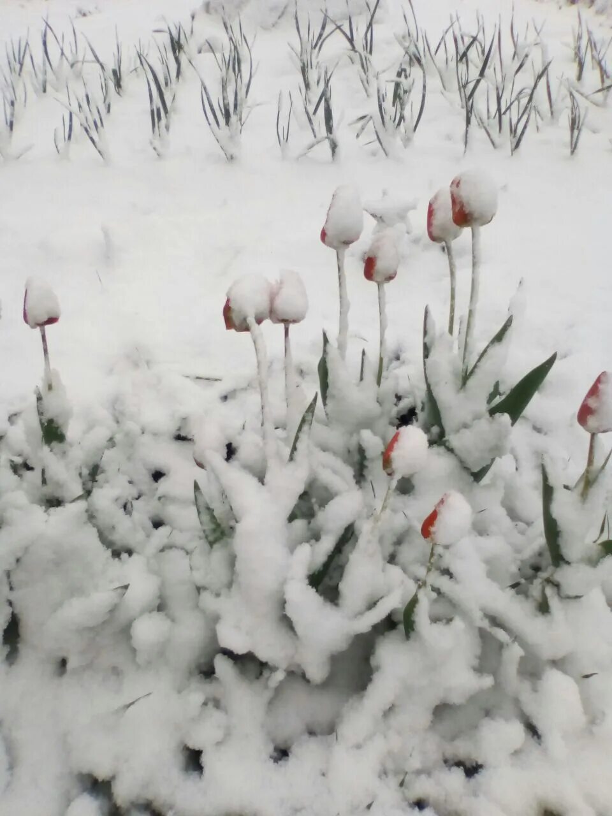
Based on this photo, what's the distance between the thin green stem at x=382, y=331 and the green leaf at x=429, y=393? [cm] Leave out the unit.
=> 8.5
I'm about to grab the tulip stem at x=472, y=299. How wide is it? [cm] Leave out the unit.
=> 0.7
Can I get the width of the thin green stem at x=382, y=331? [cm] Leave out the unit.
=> 0.6
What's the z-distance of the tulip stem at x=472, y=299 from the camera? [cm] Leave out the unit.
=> 84.8
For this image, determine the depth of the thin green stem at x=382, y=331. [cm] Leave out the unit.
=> 87.8
